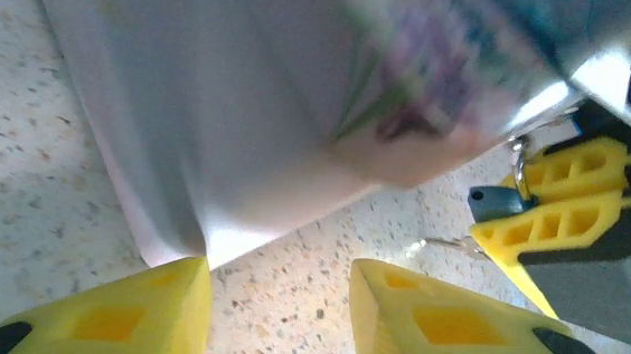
Moving straight along its axis, the tool tip reaches the level of the padlock at (492,203) after seven centimetres.
Centering the tool tip on the padlock at (492,203) calls for a sideways translation of eight centimetres right.
